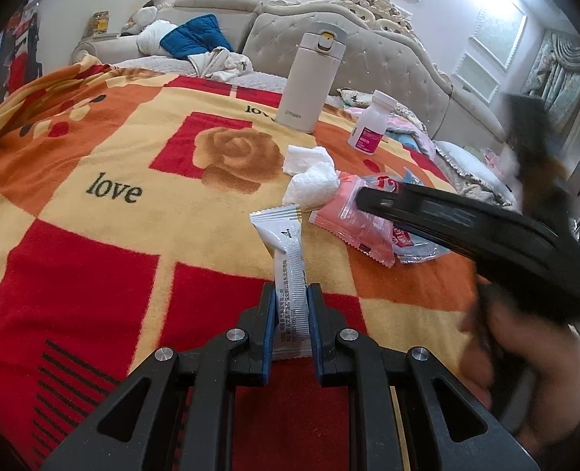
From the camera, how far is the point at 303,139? 30.3cm
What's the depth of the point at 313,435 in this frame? 8.3cm
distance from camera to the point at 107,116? 20.5cm
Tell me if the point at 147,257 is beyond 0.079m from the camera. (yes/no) yes
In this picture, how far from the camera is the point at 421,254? 19.0cm
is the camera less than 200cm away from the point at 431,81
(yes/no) yes
